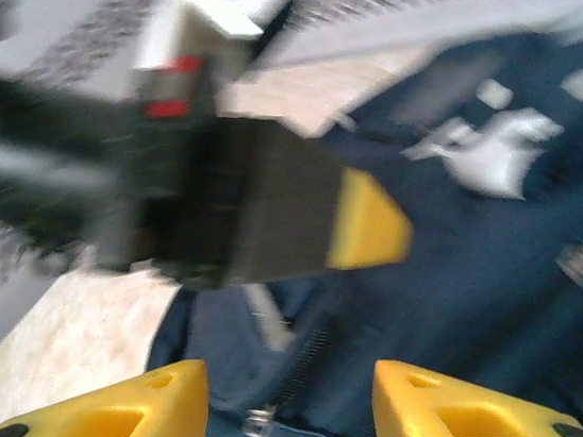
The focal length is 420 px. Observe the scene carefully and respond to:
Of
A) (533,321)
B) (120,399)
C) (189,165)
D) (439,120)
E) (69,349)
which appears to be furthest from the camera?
(69,349)

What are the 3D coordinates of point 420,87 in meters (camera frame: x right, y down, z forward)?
(0.117, -0.119, 0.381)

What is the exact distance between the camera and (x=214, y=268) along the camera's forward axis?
0.135 meters

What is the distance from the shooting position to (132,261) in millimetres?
109

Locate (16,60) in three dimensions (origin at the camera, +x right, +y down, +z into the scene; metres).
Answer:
(-0.418, -0.241, 0.630)

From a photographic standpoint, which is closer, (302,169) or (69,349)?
(302,169)

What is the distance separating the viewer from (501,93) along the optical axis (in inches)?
11.13

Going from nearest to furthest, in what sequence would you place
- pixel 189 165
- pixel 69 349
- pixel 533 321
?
pixel 189 165 → pixel 533 321 → pixel 69 349

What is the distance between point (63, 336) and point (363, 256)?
530 mm

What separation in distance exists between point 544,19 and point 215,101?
19.46 inches

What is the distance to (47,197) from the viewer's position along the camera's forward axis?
128 mm

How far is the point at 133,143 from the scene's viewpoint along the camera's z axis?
11.1 cm

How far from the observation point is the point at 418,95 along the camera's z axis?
0.374 m

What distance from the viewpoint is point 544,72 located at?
0.272 meters

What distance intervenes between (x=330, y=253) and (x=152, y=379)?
0.245 feet

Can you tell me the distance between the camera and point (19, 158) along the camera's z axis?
125 mm

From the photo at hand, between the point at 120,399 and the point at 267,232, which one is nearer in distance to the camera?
the point at 120,399

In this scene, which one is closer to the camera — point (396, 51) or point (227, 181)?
point (227, 181)

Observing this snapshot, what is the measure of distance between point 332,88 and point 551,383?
1.629ft

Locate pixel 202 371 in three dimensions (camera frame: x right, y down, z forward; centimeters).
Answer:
(-1.9, 3.2, 8.7)

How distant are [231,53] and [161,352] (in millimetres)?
259

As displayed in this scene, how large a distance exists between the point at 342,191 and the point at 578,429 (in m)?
0.093

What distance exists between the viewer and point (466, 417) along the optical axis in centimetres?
7.2
